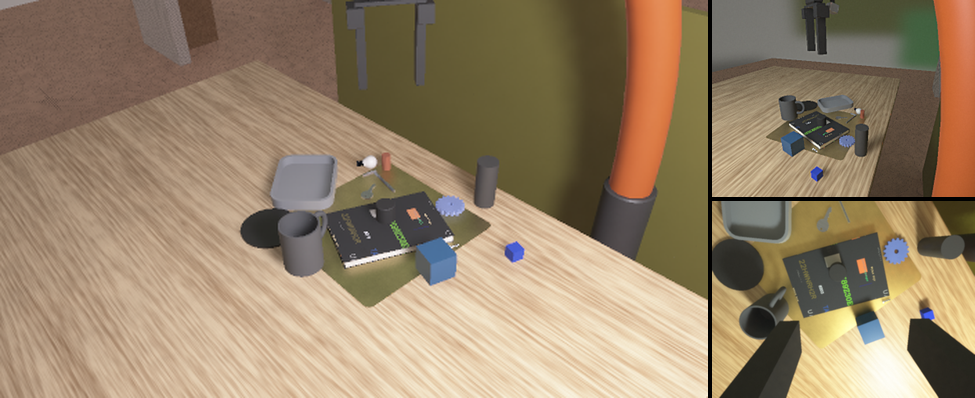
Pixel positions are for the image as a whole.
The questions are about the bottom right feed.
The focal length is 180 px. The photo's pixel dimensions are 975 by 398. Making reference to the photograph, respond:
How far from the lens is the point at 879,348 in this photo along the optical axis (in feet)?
1.438

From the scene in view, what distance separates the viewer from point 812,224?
13.79 inches

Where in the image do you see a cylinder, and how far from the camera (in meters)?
(837, 272), 0.332 meters

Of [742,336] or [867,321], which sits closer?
[867,321]

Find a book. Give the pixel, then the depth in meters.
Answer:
(845, 292), 0.379 meters

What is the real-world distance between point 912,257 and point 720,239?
389 millimetres

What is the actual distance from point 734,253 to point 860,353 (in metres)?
0.353

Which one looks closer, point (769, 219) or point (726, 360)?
point (769, 219)

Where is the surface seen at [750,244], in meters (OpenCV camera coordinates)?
(-0.185, -0.110, 0.357)

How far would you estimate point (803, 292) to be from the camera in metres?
0.376

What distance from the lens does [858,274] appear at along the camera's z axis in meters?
0.369

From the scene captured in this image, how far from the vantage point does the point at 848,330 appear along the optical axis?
1.378 feet

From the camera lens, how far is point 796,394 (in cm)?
47.0

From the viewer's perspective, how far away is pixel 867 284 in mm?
376

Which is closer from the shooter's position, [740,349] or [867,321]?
[867,321]

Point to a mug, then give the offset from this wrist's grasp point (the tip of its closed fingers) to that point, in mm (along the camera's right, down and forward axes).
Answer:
(762,318), offset (-184, 18, 270)

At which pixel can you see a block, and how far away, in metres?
(869, 327), 0.369 metres

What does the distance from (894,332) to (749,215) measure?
39.1 cm

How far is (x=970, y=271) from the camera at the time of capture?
1.275ft

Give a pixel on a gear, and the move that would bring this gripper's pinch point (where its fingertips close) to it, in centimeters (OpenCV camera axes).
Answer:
[900, 252], offset (10.8, -11.9, 24.6)

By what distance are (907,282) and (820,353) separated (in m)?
0.262

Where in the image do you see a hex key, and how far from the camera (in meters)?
(844, 211), 0.341 meters

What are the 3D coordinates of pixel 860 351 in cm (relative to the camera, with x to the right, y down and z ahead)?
(4.1, 12.9, 43.9)
